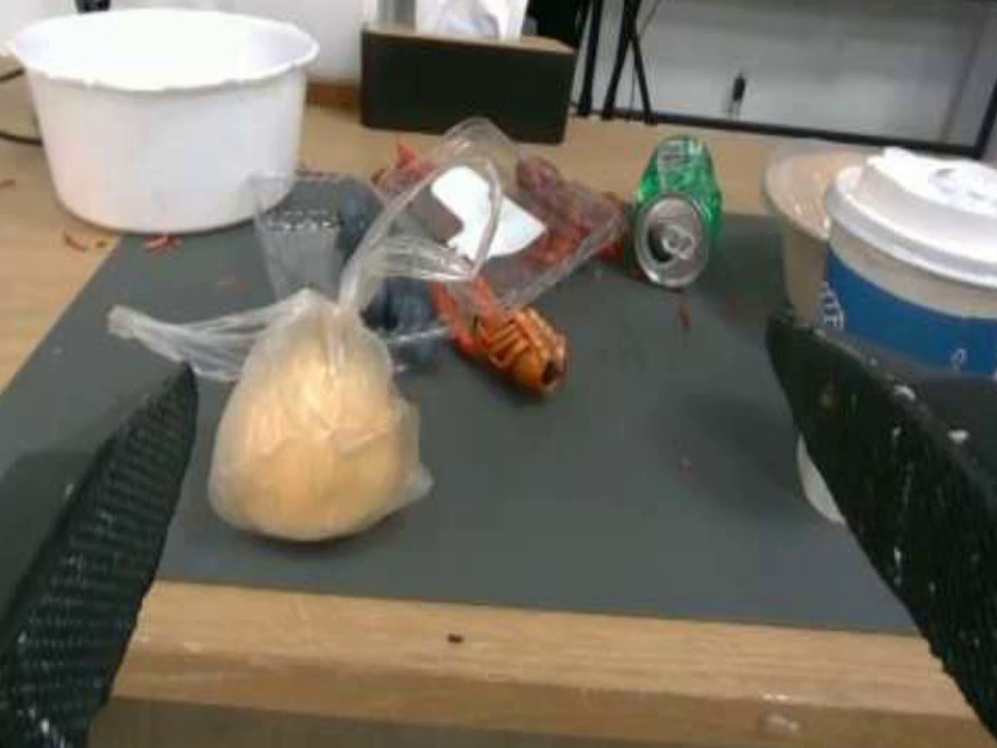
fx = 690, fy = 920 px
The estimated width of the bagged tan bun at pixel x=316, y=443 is 7.8 cm.
